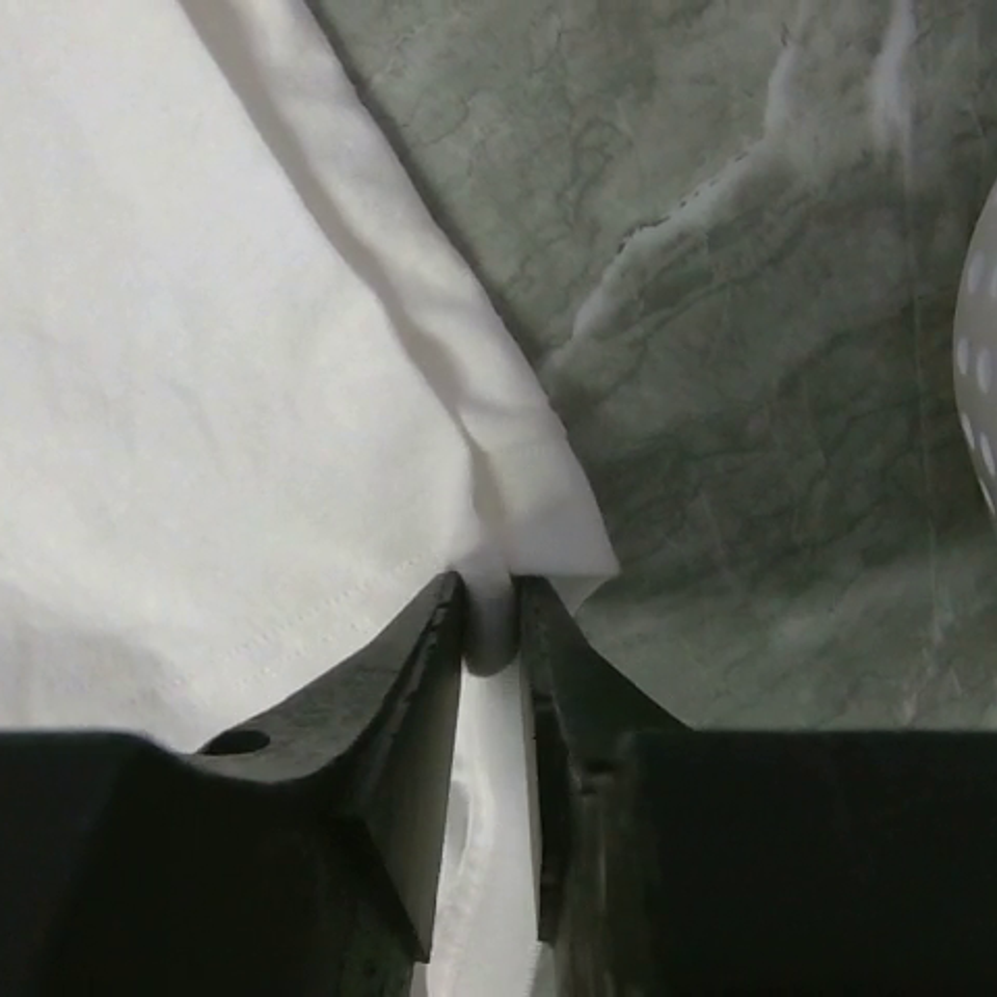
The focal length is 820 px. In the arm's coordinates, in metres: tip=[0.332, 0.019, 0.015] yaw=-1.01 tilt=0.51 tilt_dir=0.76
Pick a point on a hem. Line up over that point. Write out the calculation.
Hem: pixel (524, 520)
Going straight down, the gripper lands at: (490, 595)
Offset right in the image ≈ 0.007 m
Offset up in the image ≈ 0.015 m
Image right, in the arm's axes = (cos(yaw), sin(yaw)) = (cos(-1.01), sin(-1.01)) = (0.532, -0.847)
Image up, in the arm's axes = (-sin(yaw), cos(yaw)) = (0.847, 0.532)
Move = offset right * image right + offset up * image up = 0.007 * (0.532, -0.847) + 0.015 * (0.847, 0.532) = (0.016, 0.002) m
Goal = tip + move = (0.332, 0.019) + (0.016, 0.002) = (0.348, 0.021) m
Length of the move = sqrt(0.016^2 + 0.002^2) = 0.016 m
Already lined up (within 0.02 m)? 0.016 < 0.02, so yes
